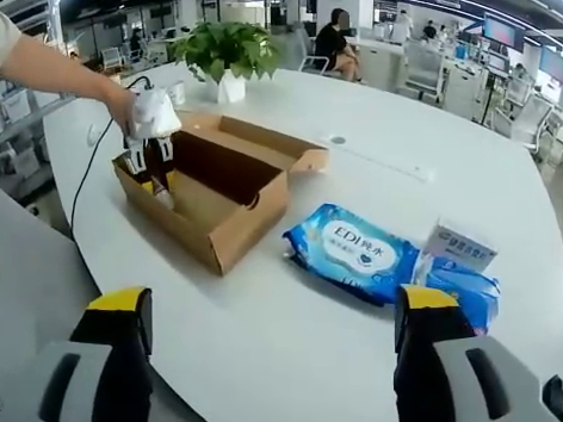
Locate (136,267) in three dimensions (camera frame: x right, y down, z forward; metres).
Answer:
(-0.219, 0.093, 0.333)

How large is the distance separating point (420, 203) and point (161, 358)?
497 millimetres

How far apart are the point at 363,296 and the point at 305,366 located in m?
0.112

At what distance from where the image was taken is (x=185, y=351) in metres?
0.253

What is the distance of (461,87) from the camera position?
2.065m

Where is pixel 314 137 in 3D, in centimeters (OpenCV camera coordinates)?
(8.5, -18.7, 62.1)

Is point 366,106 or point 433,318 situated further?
point 366,106

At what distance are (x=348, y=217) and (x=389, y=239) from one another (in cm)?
7.1

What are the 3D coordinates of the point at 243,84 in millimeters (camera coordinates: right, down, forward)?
(-134, -456, 817)

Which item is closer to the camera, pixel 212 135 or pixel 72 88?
pixel 72 88

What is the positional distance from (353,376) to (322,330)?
0.071m

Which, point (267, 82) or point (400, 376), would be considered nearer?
point (400, 376)

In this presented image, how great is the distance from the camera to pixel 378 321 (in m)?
0.284

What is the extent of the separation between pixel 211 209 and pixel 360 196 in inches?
10.77

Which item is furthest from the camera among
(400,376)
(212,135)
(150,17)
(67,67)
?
(150,17)

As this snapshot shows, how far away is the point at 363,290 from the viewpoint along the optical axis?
0.285m

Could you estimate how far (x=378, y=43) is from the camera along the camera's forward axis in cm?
283.7

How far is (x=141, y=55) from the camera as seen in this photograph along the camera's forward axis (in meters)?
4.547

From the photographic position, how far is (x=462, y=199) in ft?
1.460

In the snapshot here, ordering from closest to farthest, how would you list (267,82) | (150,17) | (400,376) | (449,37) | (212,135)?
(400,376) < (212,135) < (267,82) < (449,37) < (150,17)

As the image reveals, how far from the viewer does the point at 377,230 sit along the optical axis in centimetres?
35.5

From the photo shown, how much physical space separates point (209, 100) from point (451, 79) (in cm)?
275.6

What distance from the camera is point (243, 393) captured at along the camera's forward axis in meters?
0.221
